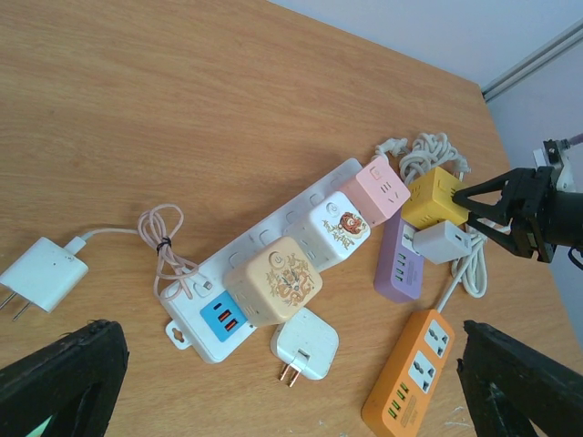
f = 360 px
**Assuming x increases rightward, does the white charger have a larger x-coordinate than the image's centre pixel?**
no

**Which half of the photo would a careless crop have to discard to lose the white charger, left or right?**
left

